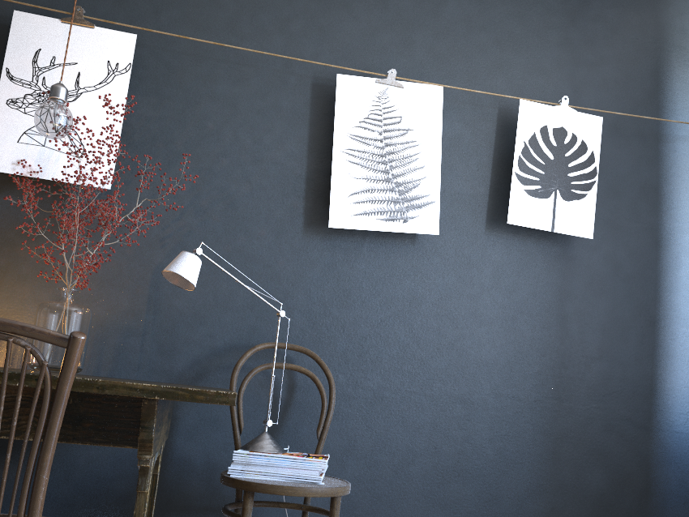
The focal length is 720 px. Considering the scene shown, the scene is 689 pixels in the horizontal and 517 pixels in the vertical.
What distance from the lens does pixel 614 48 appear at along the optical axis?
341cm

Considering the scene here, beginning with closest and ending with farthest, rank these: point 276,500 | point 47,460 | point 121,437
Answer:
point 47,460 < point 121,437 < point 276,500

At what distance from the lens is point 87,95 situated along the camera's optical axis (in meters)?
2.82

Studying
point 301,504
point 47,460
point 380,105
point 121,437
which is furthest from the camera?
point 380,105

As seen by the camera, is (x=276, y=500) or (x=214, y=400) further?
(x=276, y=500)

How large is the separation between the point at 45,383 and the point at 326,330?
1663mm

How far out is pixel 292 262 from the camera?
2.95 m

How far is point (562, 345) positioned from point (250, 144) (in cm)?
160

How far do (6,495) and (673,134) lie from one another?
127 inches

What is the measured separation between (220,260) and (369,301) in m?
0.63

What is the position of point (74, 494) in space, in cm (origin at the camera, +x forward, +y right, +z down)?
(266, -99, 87)

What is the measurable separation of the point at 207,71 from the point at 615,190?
189 cm

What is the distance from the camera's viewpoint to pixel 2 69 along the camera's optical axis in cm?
287

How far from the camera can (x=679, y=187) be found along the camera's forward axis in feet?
11.0

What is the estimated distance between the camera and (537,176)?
3098 millimetres

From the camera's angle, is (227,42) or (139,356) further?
(227,42)

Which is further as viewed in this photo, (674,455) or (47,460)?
(674,455)

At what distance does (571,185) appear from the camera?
3121 mm

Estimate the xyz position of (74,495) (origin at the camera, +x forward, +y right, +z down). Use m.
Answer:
(2.66, -0.99, 0.87)

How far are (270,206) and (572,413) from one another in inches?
61.7

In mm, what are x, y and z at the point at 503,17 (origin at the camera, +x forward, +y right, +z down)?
(3321, 737, -1115)

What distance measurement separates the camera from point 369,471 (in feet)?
9.40

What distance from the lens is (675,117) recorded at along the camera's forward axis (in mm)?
3406
